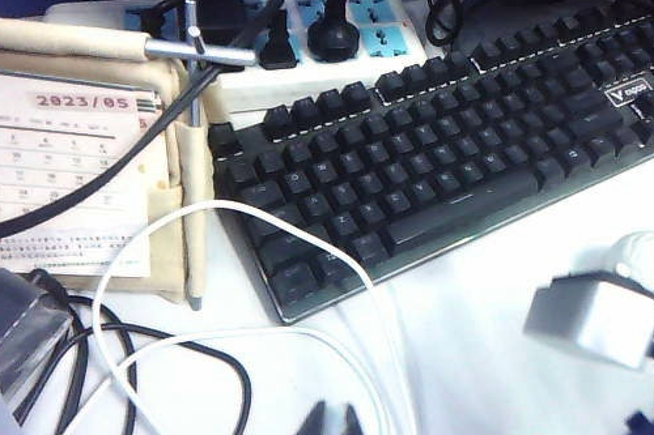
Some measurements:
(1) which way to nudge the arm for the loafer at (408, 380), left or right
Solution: I can't find the loafer in this picture.
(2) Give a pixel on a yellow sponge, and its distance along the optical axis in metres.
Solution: No yellow sponge in view, so I can't say.
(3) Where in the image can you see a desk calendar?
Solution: (62, 166)
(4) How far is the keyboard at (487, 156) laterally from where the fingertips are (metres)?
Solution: right: 0.072 meters
